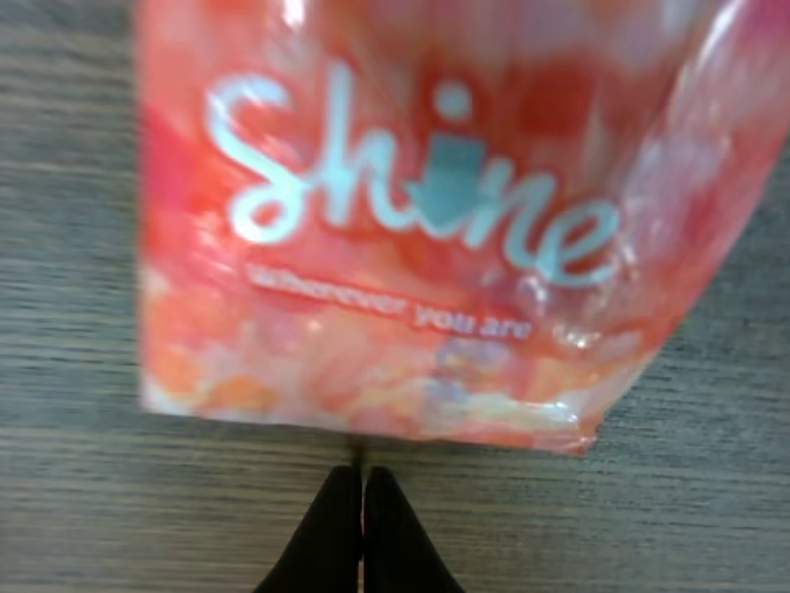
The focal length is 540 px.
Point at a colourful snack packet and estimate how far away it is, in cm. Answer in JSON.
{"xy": [456, 175], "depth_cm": 6.0}
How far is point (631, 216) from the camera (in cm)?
6.4
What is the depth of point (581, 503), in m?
0.107
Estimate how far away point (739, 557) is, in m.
0.118
